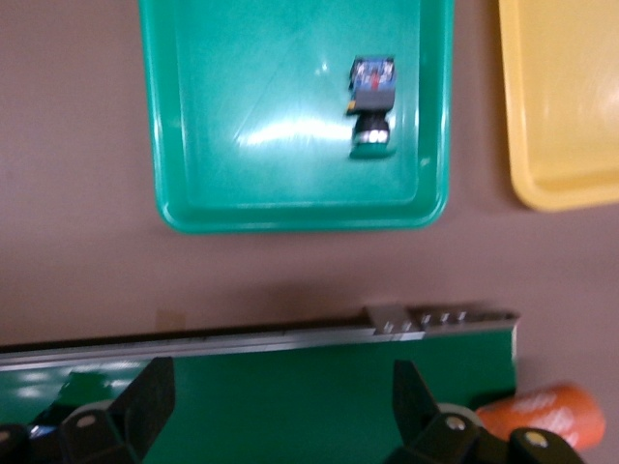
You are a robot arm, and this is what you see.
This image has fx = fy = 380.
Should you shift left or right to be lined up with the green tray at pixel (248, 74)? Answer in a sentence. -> The green tray at pixel (248, 74) is positioned to the gripper's left.
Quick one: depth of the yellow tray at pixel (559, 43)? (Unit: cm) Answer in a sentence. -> Looking through the camera, the yellow tray at pixel (559, 43) is about 32.0 cm away.
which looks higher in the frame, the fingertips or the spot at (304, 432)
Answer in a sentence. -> The fingertips are higher in the frame.
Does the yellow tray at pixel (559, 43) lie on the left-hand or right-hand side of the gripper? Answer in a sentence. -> Horizontally, the yellow tray at pixel (559, 43) is offset from the gripper to the right.
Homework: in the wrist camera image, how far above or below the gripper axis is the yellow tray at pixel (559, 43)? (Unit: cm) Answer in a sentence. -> The up/down move of the end effector in its own frame that lines it up with the yellow tray at pixel (559, 43) is 20.5 cm up.
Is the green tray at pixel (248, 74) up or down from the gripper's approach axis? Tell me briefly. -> Move up.
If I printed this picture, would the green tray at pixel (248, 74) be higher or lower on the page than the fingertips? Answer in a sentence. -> The green tray at pixel (248, 74) is higher in the picture.
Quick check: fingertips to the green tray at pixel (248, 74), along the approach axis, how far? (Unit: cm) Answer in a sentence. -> The axial distance from the jaws to the green tray at pixel (248, 74) is 18.7 cm.
